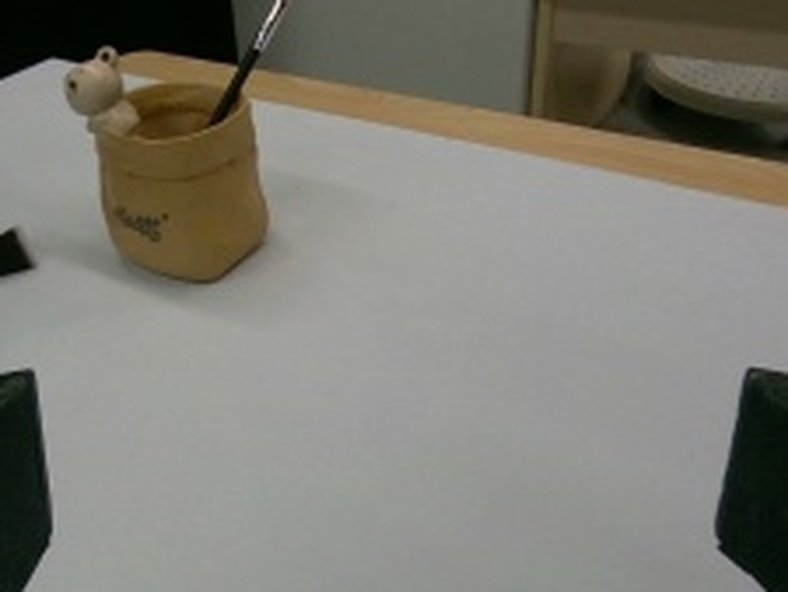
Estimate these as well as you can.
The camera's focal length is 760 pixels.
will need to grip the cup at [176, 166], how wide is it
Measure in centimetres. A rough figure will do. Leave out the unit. 7
